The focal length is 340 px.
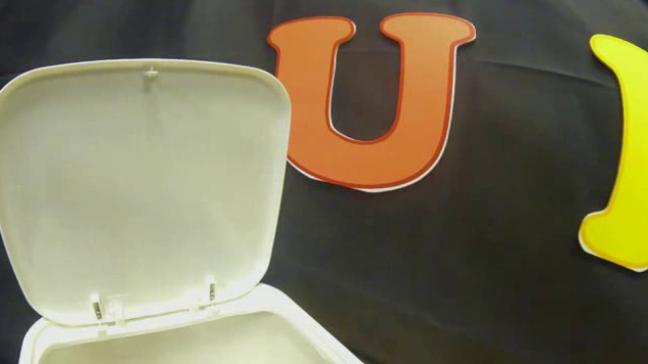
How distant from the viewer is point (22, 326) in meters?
0.534

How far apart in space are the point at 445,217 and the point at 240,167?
0.842 feet

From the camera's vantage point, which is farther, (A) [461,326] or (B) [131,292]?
(A) [461,326]

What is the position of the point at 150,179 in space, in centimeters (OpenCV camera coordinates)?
(-10.4, -0.6, 18.0)

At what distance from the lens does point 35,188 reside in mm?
132

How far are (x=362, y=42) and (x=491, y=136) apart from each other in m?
0.226

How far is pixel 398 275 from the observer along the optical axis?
399 mm

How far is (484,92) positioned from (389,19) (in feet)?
0.567

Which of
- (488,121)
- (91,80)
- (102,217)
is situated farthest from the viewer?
(488,121)

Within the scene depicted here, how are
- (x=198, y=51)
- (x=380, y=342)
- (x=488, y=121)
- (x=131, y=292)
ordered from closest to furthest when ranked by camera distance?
(x=131, y=292), (x=488, y=121), (x=380, y=342), (x=198, y=51)

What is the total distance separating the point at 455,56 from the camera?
0.354 m

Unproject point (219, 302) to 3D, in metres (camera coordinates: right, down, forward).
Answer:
(-0.083, 0.108, 0.236)

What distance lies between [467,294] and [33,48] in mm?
1012

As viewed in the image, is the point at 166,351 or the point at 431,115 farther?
the point at 431,115

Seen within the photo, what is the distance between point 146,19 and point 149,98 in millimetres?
460

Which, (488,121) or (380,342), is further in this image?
(380,342)

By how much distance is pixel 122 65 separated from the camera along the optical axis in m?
0.149

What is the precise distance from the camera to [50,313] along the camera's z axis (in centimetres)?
14.8

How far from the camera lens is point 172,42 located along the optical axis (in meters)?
0.514

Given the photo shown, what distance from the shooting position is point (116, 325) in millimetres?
179

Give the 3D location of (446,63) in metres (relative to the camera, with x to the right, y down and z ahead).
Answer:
(0.155, -0.171, 0.362)

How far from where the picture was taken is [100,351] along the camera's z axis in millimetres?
166

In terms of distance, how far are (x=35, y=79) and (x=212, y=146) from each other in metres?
0.122
